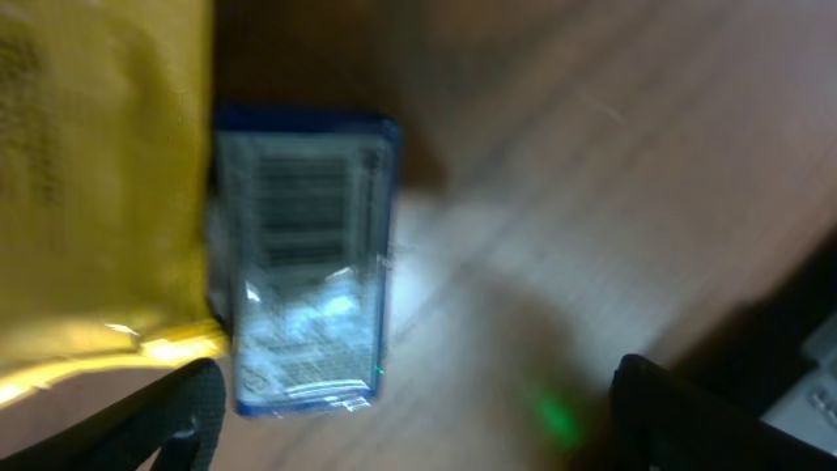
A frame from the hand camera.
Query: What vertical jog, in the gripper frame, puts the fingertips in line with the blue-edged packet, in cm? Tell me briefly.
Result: Target offset 2.5cm up.
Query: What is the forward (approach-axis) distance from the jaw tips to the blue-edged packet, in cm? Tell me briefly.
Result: 1.3cm.
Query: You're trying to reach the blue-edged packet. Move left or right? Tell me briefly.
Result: Should be left.
